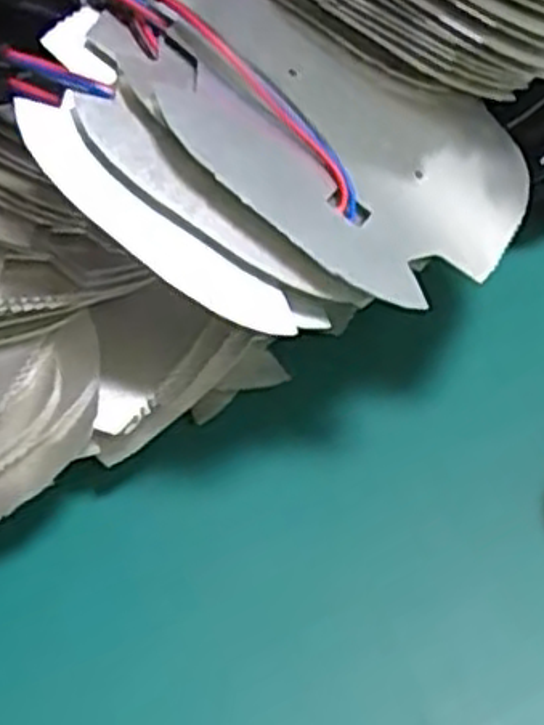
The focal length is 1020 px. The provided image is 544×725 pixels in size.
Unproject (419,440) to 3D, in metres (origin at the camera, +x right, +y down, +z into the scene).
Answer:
(0.049, 0.026, 0.339)

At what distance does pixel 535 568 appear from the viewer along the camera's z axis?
1.029ft

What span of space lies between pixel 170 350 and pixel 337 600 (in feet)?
0.302

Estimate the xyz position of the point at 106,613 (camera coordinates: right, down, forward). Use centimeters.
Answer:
(-4.7, 7.2, 31.0)

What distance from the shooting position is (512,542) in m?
0.318

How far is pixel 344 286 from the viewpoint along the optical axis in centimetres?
29.1

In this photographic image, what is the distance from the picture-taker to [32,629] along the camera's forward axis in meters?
0.307

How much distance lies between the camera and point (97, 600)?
31.2 centimetres

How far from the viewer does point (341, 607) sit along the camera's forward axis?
31.3 cm

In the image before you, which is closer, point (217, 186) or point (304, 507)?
point (217, 186)

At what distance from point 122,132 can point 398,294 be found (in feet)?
0.299

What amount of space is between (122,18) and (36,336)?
0.326ft

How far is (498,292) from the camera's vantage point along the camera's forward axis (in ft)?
1.237

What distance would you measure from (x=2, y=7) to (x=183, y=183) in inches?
4.36

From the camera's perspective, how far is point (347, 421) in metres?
0.342

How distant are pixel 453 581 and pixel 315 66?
168 mm

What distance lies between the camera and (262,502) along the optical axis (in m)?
0.327

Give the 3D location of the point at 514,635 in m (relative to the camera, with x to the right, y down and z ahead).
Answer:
(0.071, 0.080, 0.303)

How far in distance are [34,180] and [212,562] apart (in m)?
0.126

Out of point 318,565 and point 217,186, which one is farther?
point 318,565
